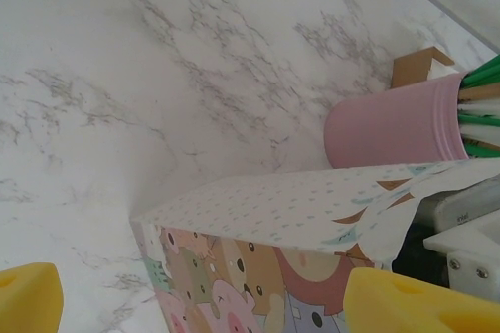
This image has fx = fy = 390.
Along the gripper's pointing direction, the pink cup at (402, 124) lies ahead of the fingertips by 30.2 centimetres.
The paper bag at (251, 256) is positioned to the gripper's right.
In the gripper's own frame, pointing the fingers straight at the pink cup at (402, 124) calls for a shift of 20.1 centimetres to the right and 8.4 centimetres down.
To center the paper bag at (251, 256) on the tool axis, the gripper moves 2.3 centimetres to the right and 6.0 centimetres down.
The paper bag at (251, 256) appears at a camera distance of 19.1 centimetres.
